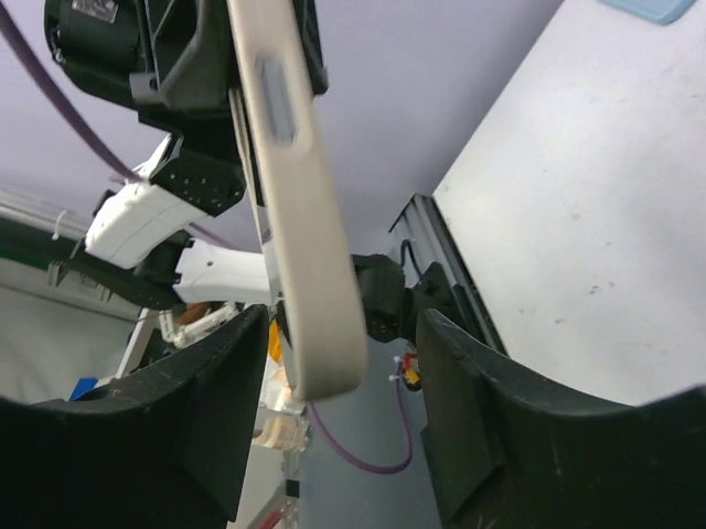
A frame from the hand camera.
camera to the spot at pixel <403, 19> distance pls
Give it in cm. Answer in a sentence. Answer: Seen from the camera, the spot at pixel <403, 19> lies at a depth of 60.9 cm.
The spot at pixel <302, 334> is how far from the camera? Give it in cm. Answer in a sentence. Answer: The distance from the camera to the spot at pixel <302, 334> is 7.0 cm.
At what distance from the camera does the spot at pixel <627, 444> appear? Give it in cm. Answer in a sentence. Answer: The distance from the camera to the spot at pixel <627, 444> is 4.4 cm.
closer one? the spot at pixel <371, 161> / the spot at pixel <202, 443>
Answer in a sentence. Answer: Between the spot at pixel <371, 161> and the spot at pixel <202, 443>, the one closer to the camera is the spot at pixel <202, 443>.
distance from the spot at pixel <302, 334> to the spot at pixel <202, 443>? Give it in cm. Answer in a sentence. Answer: The spot at pixel <302, 334> and the spot at pixel <202, 443> sit about 3.4 cm from each other.
